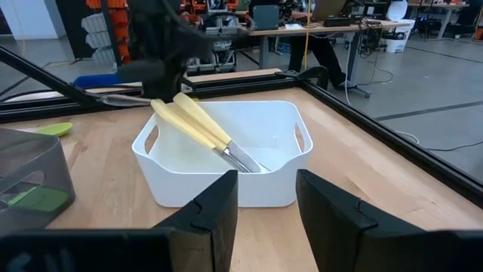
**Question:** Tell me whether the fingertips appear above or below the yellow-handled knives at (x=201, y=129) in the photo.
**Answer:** below

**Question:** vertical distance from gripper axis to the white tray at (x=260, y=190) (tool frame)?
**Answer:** 0.093 meters down

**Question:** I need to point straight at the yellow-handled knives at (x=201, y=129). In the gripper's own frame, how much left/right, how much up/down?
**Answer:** 0.066 meters to the left; 0.049 meters down

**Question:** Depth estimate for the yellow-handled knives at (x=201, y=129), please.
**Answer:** around 0.324 meters

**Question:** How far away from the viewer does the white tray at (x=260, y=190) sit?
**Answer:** around 0.268 meters

